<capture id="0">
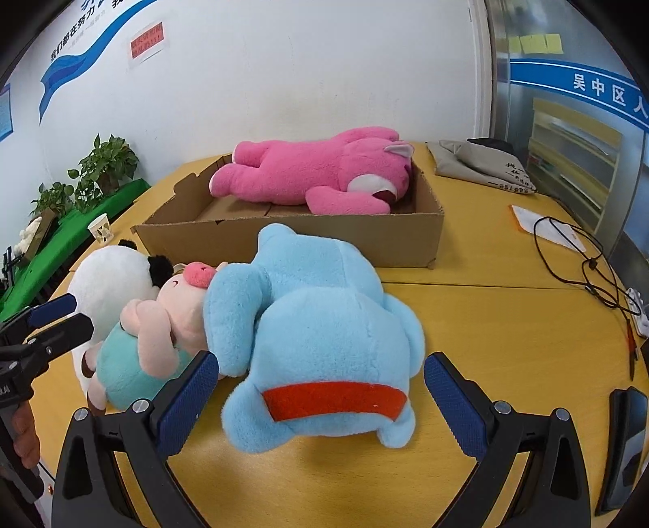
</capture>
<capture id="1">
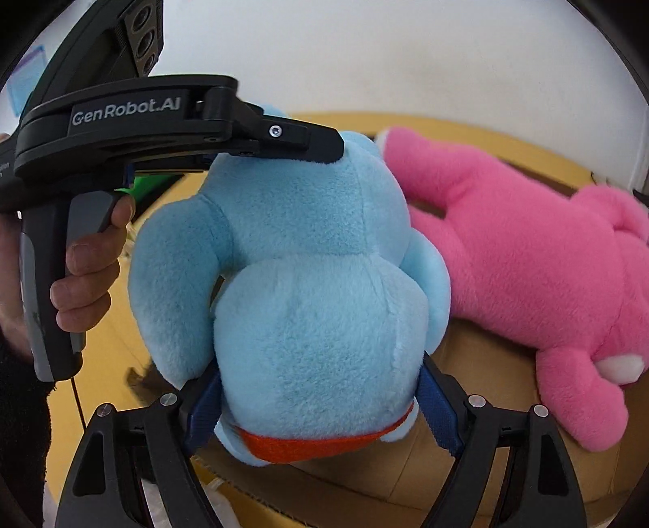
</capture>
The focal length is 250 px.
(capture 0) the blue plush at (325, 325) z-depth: 13.9cm
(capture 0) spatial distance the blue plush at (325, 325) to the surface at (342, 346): 1.5cm
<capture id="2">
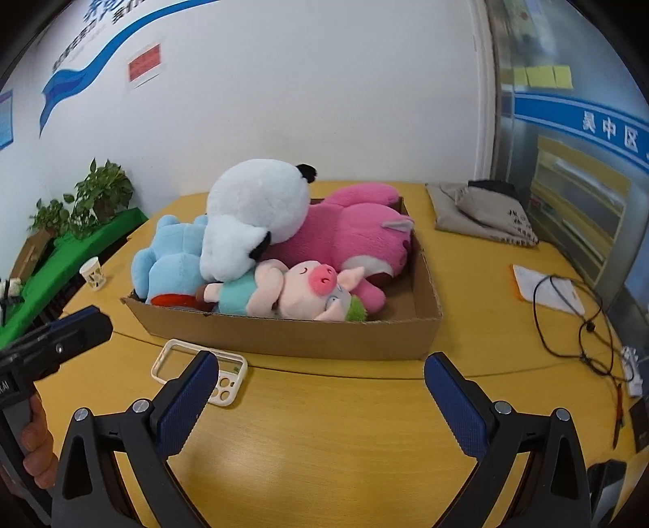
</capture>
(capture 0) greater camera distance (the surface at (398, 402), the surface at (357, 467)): The surface at (357, 467)
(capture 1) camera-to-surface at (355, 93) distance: 58.9cm
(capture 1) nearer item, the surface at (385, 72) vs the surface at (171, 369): The surface at (171, 369)
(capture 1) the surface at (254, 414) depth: 8.8cm
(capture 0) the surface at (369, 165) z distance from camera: 34.1cm
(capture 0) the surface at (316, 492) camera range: 14.2cm
